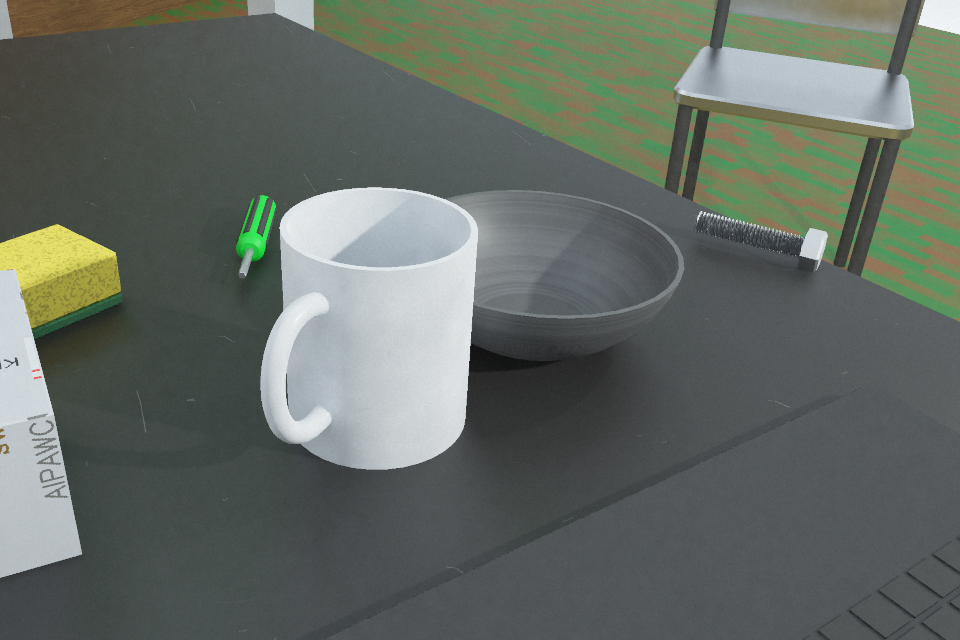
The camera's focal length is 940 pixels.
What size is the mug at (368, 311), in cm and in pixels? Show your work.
Real size ≈ 13.4 cm
Edges: (358, 467), (377, 188)
Size in pixels = √((377 − 358)² + (467 − 188)²) = 280 px
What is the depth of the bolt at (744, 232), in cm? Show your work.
Real size ≈ 8.8 cm
Edges: (696, 221), (822, 252)
Size in pixels = √((822 − 696)² + (252 − 221)²) = 130 px
Depth = focal length × real size ÷ size in pixels = 940 × 8.8 ÷ 130 = 63.6 cm
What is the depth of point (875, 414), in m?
0.48
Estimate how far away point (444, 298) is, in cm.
40.5
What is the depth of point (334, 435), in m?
0.43
